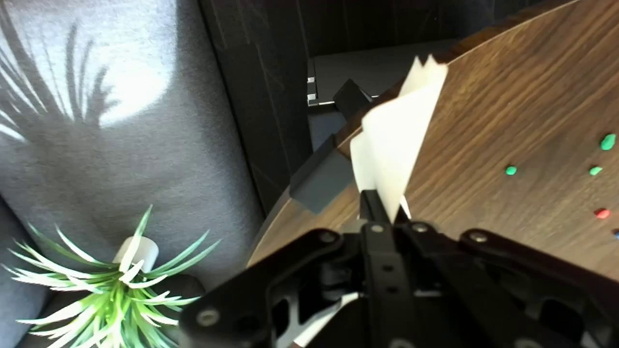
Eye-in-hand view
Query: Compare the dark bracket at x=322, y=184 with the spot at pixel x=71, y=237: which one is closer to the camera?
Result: The dark bracket at x=322, y=184.
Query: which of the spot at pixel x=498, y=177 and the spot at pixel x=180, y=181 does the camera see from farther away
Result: The spot at pixel x=180, y=181.
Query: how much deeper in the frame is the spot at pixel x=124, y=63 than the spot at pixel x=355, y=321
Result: Approximately 73.2 centimeters.
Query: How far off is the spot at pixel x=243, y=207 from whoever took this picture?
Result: Approximately 108.9 centimeters.
